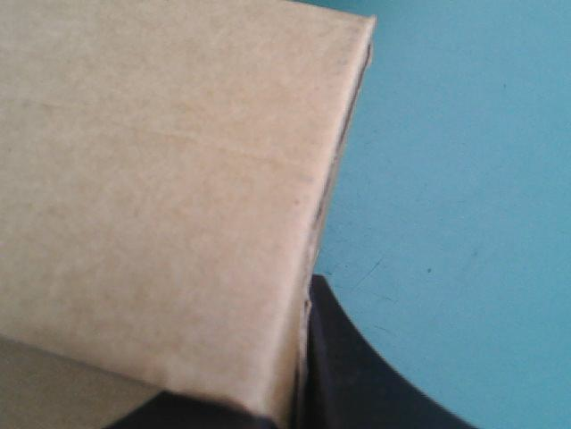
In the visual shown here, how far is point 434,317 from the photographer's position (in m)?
0.312

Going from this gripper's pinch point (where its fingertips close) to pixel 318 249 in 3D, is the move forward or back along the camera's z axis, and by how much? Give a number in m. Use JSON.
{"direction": "forward", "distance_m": 0.200}

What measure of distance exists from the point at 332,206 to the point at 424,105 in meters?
0.111

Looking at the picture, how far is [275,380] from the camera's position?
73 millimetres

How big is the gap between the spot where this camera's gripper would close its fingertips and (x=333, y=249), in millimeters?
203

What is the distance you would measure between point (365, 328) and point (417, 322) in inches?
1.45

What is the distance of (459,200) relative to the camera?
1.091ft

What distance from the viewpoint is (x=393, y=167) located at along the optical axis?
1.109ft

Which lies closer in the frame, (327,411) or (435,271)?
(327,411)

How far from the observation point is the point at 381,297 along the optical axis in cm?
31.5

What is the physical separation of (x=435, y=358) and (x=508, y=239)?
10.2cm

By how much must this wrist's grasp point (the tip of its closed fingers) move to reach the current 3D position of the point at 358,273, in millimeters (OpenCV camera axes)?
(52, 26, 196)

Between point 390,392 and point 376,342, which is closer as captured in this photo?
point 390,392

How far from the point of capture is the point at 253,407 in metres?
0.064

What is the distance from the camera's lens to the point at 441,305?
314 millimetres

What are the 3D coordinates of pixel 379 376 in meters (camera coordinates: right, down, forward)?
(0.016, 0.031, 0.075)

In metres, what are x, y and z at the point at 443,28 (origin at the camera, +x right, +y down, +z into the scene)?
(0.132, -0.137, 0.367)

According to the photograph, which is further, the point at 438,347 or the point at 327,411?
the point at 438,347

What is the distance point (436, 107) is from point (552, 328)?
180 mm

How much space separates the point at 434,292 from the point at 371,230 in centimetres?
6.2

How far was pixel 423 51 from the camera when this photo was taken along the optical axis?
14.25 inches

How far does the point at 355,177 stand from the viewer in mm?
336

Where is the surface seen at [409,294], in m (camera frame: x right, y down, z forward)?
(0.089, 0.072, 0.316)

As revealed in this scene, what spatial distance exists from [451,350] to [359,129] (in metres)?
0.173

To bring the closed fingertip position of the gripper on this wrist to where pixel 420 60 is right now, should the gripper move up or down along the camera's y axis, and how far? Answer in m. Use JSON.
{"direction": "up", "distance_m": 0.140}
